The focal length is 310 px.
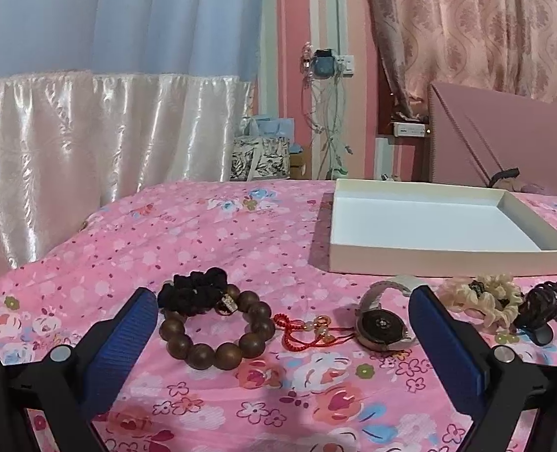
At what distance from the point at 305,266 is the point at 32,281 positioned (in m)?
0.30

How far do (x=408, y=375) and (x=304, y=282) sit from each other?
14.0 cm

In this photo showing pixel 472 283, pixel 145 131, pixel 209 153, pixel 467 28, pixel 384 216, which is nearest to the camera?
pixel 472 283

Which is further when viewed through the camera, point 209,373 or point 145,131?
point 145,131

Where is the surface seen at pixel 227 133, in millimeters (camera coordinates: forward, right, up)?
(777, -136, 242)

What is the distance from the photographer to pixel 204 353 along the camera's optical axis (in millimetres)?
195

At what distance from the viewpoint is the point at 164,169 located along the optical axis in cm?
68.1

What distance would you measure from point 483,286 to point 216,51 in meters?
0.77

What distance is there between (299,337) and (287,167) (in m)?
0.81

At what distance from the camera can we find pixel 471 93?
1.05m

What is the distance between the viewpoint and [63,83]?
0.29 metres

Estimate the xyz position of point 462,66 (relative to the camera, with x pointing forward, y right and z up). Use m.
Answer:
(1.052, 0.829, 0.700)

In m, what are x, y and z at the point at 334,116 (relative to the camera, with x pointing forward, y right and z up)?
(1.245, 0.243, 0.469)

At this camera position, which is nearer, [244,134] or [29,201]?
[29,201]

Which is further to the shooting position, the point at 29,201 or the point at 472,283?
the point at 29,201

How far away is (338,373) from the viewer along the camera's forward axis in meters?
0.19

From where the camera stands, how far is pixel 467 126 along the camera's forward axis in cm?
107.5

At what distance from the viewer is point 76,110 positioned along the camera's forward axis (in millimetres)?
331

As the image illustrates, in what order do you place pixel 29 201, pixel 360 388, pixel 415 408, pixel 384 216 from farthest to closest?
pixel 384 216 → pixel 29 201 → pixel 360 388 → pixel 415 408

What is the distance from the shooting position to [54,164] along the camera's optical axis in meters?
0.33

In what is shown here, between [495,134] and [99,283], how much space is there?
4.789 ft

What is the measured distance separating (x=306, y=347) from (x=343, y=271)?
10.9 centimetres

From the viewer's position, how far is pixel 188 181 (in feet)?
1.99
